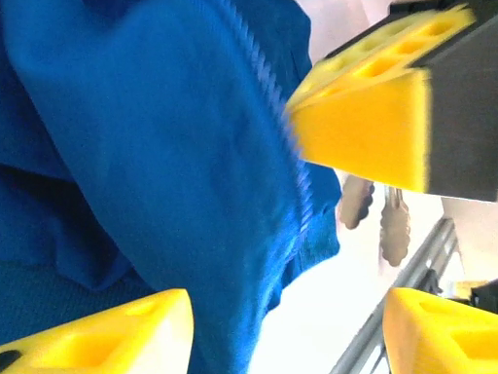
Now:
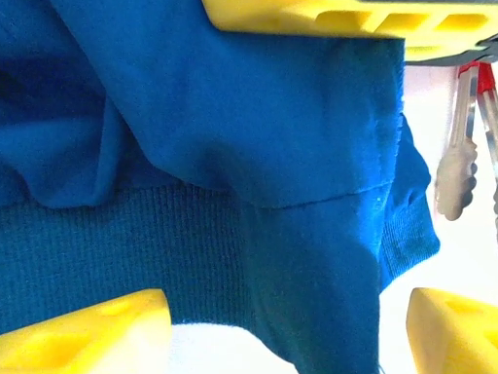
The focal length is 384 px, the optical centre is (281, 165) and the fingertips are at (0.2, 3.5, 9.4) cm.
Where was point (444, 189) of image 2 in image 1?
[347, 203]
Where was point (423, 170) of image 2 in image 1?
[337, 188]
